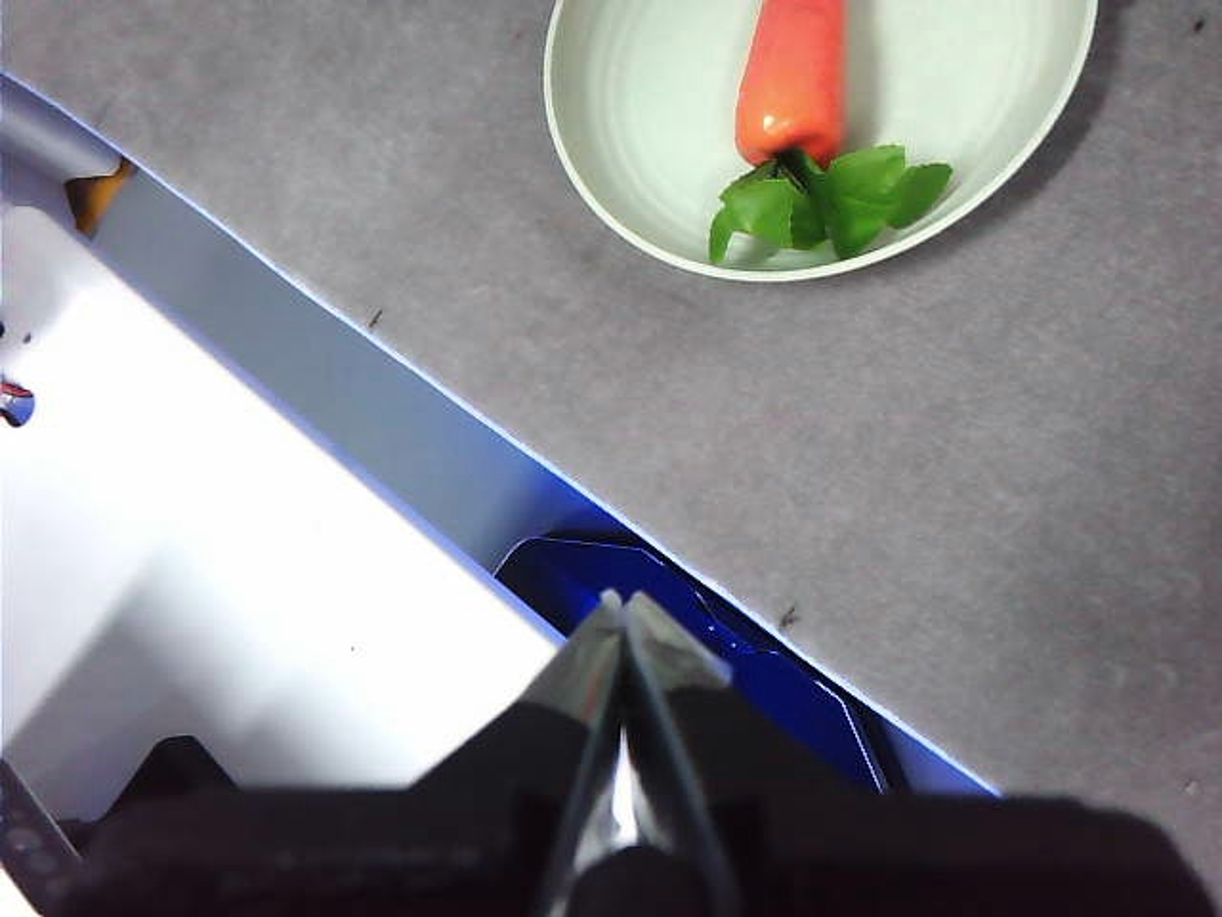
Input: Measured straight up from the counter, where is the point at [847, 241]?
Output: 0.021 meters
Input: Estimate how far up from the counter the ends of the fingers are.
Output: 0.184 meters
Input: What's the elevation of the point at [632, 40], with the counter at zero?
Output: 0.000 meters
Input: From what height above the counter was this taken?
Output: 0.314 meters
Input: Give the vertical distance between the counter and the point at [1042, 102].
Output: 0.022 meters
